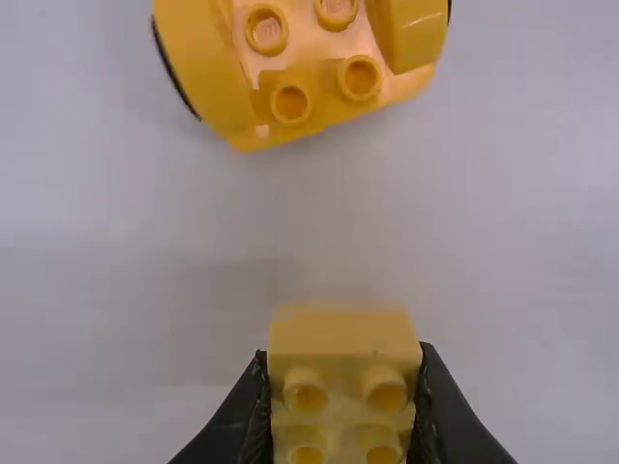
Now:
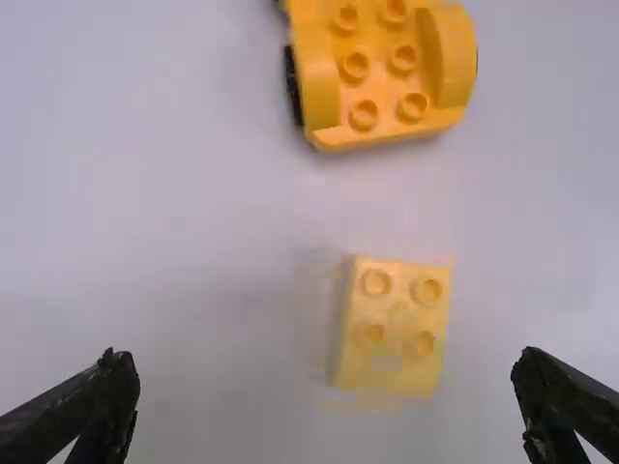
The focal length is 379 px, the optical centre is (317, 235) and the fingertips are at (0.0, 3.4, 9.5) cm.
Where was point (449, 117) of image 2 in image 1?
[412, 85]
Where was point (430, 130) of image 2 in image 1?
[387, 105]
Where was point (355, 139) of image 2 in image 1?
[281, 139]
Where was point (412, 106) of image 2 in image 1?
[356, 81]
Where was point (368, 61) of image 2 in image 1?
[283, 17]
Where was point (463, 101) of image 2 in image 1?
[432, 58]
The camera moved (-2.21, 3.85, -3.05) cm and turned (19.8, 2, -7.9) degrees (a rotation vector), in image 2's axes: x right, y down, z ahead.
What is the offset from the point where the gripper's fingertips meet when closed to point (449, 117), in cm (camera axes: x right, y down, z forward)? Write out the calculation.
Same point in image 1: (412, 85)
Lens distortion: small
With the camera's turn undone = (412, 85) rotated by (-19.8, -2, 7.9) degrees = (402, 236)
Disparity in y = 236 - 117 = 119 px
Pixels from centre = 236 - 235 = 1 px
Depth = (focal length * move down - pixels from centre * move ahead) / disparity = (379 * 3.85 - 1 * (-3.05)) / 119 = (1459.15 - (-3.05)) / 119 = 1462.2 / 119 = 12.3 cm
Right of the camera = (x - centre x) * depth / focal length = (449 - 317) * 12.3 / 379 = 4.3 cm
Down from the camera = (y - centre y) * depth / focal length = (117 - 235) * 12.3 / 379 = -3.8 cm
Offset = (right, down, depth) - fingertips = (4.3, -3.8, 12.3) - (0.0, 3.4, 9.5) = (4.3, -7.2, 2.8) cm
Between the fingers? no
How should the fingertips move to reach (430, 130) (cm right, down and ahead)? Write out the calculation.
Same point in image 1: (387, 105)
Lens distortion: small
With the camera's turn undone = (387, 105) rotated by (-19.8, -2, 7.9) degrees = (378, 250)
Disparity in y = 250 - 130 = 120 px
Pixels from centre = 250 - 235 = 15 px
Depth = (focal length * move down - pixels from centre * move ahead) / disparity = (379 * 3.85 - 15 * (-3.05)) / 120 = (1459.15 - (-45.75)) / 120 = 1504.9 / 120 = 12.5 cm
Right of the camera = (x - centre x) * depth / focal length = (430 - 317) * 12.5 / 379 = 3.7 cm
Down from the camera = (y - centre y) * depth / focal length = (130 - 235) * 12.5 / 379 = -3.5 cm
Offset = (right, down, depth) - fingertips = (3.7, -3.5, 12.5) - (0.0, 3.4, 9.5) = (3.7, -6.9, 3.0) cm
Between the fingers? no
